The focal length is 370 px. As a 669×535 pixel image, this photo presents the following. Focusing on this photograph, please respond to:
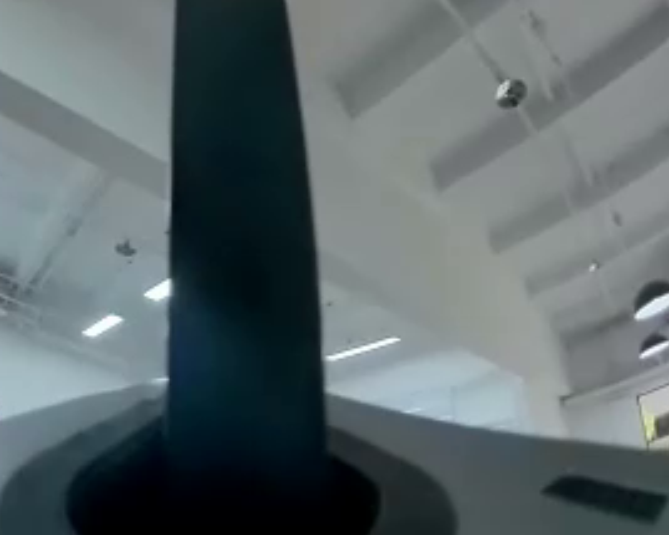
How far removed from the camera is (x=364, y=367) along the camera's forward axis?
20.143 ft

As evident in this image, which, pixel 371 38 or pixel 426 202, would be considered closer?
pixel 371 38

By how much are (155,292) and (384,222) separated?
2.420 meters

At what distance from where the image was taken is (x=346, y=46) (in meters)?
2.469

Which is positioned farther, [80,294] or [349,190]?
[80,294]

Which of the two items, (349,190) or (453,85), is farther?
(453,85)

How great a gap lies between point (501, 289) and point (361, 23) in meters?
3.523

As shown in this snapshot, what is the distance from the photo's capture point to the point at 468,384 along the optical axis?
546.2 centimetres

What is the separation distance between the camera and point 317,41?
237.7cm

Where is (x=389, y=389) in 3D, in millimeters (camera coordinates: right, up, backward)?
(855, -1823, -5899)

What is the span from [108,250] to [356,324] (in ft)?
11.802

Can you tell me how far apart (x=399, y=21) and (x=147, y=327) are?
502.2 cm

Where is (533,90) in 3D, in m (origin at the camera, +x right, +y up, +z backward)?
(1.829, 1.430, -3.099)

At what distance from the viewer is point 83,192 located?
2.892 metres

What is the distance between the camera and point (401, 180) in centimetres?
337.8

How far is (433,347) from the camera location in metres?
5.717

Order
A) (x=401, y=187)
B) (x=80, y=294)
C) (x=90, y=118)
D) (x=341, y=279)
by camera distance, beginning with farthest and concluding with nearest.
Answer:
(x=80, y=294) → (x=401, y=187) → (x=341, y=279) → (x=90, y=118)

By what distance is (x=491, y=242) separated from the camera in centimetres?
487.5

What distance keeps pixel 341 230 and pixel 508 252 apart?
11.224ft

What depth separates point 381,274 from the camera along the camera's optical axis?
7.846 ft

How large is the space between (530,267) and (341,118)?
375.1 centimetres

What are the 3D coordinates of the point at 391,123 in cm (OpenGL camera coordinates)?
(52.7, 119.0, -311.9)

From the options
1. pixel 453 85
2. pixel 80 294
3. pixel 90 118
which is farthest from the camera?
pixel 80 294
